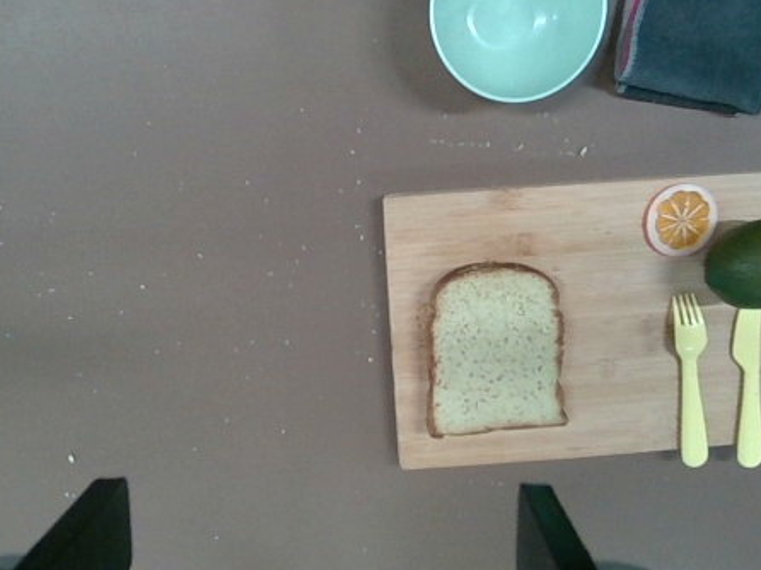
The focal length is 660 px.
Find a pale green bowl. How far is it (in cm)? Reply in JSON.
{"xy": [517, 0], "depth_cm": 47.9}
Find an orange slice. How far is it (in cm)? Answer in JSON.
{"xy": [681, 217], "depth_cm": 51.5}
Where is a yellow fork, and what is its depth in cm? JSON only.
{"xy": [688, 323], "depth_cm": 53.2}
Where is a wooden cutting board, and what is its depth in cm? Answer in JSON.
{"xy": [579, 234], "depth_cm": 52.2}
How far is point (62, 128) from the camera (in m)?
0.507
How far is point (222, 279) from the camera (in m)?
0.539
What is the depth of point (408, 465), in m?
0.569
